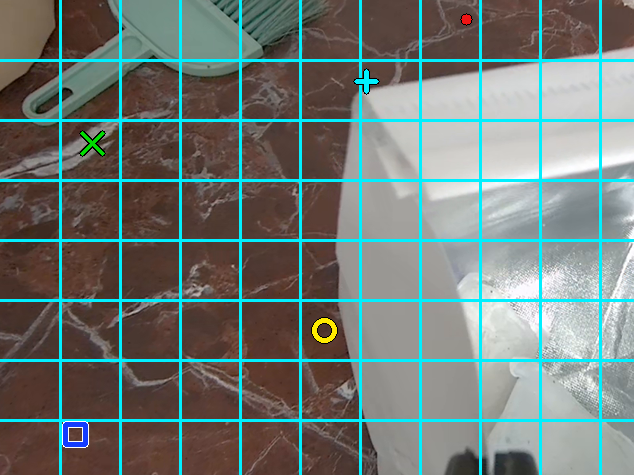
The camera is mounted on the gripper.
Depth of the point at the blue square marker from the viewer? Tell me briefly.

Looks like 34.9 cm.

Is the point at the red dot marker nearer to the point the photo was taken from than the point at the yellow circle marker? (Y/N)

N

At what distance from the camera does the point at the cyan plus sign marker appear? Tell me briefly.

Maybe 40.5 cm.

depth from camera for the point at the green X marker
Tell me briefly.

Roughly 40.2 cm.

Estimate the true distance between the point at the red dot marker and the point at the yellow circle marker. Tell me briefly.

roughly 25.6 cm

